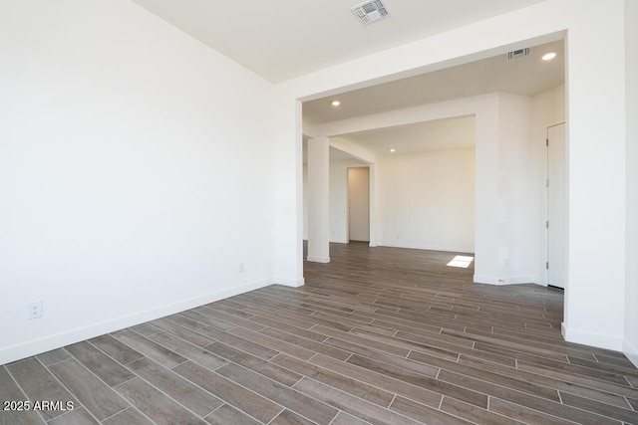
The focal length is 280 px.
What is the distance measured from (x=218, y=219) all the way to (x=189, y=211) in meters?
0.38

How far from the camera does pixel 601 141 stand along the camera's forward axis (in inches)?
84.0

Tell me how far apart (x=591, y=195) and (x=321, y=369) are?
8.03 ft

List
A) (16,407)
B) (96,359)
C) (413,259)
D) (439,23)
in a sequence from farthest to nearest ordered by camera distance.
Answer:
(413,259)
(439,23)
(96,359)
(16,407)

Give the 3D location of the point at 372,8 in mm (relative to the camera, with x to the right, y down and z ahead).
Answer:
(479, -1835, 2490)

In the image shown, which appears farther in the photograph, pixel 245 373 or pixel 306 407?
pixel 245 373

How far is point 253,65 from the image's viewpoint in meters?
3.52

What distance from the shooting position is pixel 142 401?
1539mm

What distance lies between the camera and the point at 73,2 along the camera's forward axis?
215 cm

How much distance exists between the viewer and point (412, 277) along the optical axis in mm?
4535

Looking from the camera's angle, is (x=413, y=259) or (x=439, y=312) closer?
(x=439, y=312)

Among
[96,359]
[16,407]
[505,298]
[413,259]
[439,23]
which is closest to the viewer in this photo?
[16,407]

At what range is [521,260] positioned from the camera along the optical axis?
4.21 m

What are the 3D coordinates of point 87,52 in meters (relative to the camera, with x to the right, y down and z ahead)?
(-1.86, -1.29, 2.23)

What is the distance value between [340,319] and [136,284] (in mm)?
1932

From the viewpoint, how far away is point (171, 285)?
9.23 ft

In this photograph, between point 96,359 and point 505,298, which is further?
point 505,298

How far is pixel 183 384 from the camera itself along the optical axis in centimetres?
169

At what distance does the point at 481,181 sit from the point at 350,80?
2.50 metres

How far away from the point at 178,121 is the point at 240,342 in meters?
2.23

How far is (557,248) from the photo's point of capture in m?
3.93

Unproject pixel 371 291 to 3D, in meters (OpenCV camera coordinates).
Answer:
(0.70, 1.06, 3.72)

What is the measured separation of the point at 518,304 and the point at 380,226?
5477mm
